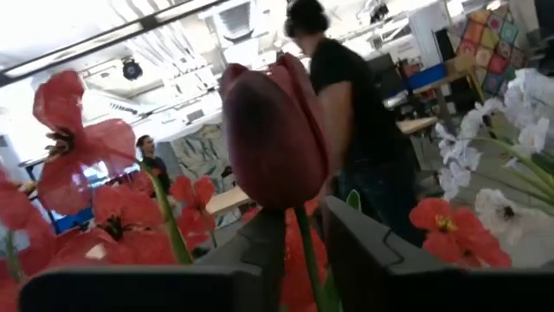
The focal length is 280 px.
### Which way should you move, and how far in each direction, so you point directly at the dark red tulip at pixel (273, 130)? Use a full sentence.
To line the gripper up with the dark red tulip at pixel (273, 130), it should move 1.2 cm left and 3.3 cm up.

